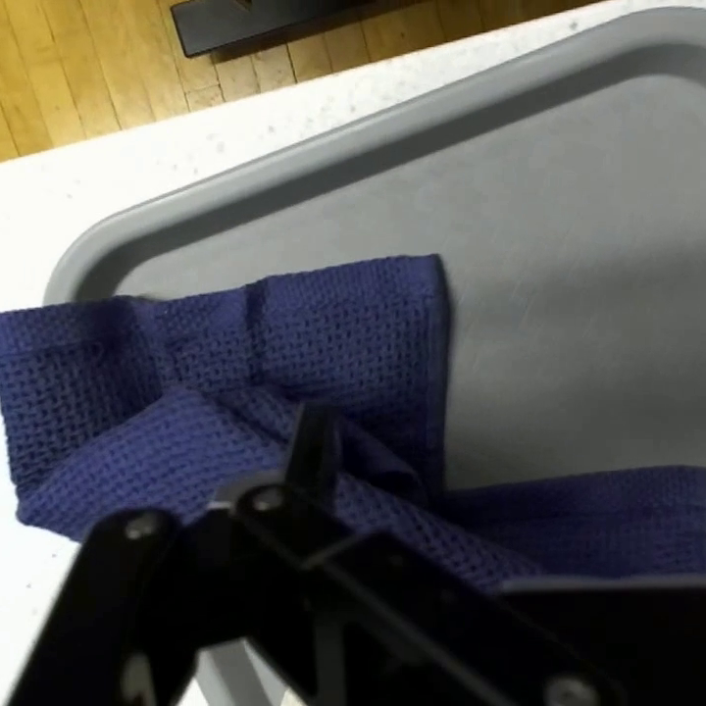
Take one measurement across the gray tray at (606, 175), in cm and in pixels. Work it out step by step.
Actual size ≈ 16.1 cm
Edges: (456, 83), (476, 486)
Apparent size = √((476 − 456)² + (486 − 83)²) = 403 px
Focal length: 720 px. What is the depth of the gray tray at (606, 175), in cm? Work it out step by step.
Distance from the camera = focal length × actual size ÷ apparent size = 720 × 16.1 ÷ 403 = 28.8 cm
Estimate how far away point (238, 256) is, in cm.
28.7
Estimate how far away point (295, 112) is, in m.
0.275
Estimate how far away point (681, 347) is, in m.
0.284
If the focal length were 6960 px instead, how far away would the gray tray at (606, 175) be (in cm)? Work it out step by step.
Distance from the camera = focal length × actual size ÷ apparent size = 6960 × 16.1 ÷ 403 = 278.1 cm
